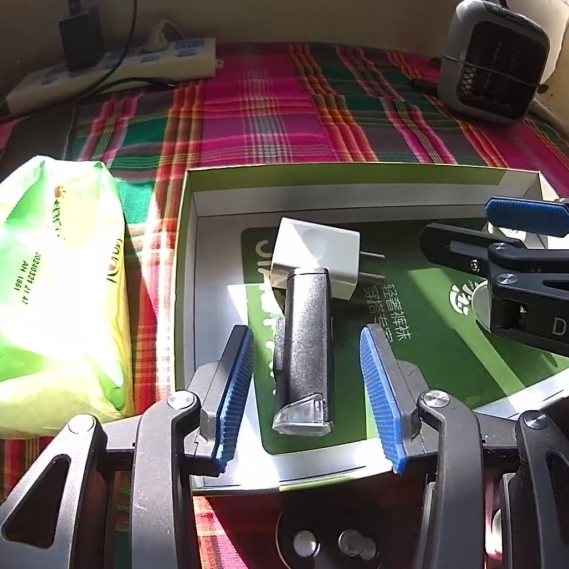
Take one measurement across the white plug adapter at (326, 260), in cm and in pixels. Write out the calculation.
Physical span ≈ 4.0 cm
Edge pixels: (273, 251), (358, 266)
Apparent span = √((358 − 273)² + (266 − 251)²) = 86 px
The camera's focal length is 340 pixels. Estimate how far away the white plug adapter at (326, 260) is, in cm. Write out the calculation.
Distance = focal length × physical span ÷ apparent span = 340 × 4.0 ÷ 86 = 15.8 cm
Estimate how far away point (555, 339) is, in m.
0.08
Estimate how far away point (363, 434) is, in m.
0.12
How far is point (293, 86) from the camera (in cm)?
31.6
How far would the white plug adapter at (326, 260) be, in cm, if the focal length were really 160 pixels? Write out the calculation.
Distance = focal length × physical span ÷ apparent span = 160 × 4.0 ÷ 86 = 7.4 cm
